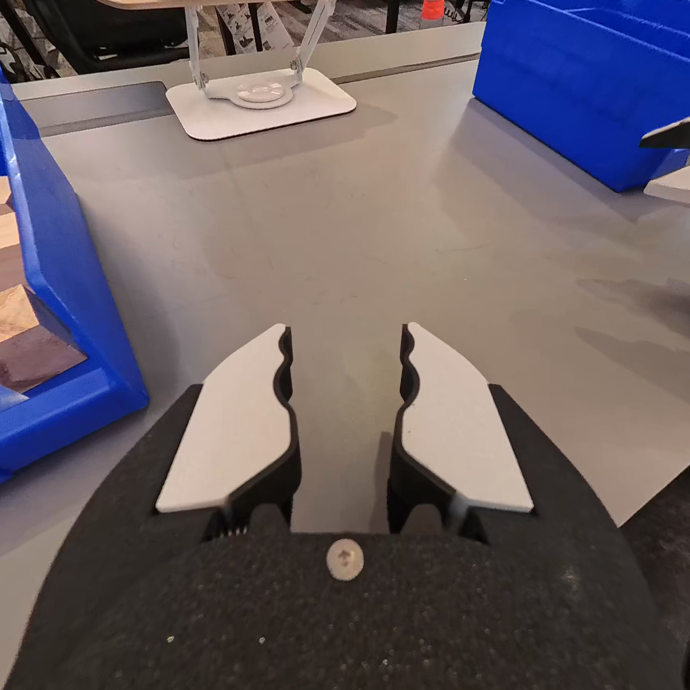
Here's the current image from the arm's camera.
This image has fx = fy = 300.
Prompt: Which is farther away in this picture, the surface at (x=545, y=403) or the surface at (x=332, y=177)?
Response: surface at (x=332, y=177)

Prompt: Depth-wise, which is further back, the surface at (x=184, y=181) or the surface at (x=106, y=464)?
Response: surface at (x=184, y=181)

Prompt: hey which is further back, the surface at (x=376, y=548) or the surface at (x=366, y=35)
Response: surface at (x=366, y=35)

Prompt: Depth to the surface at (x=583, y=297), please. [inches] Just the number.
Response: 9.4

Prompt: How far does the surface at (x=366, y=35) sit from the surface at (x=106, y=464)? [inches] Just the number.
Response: 157.2

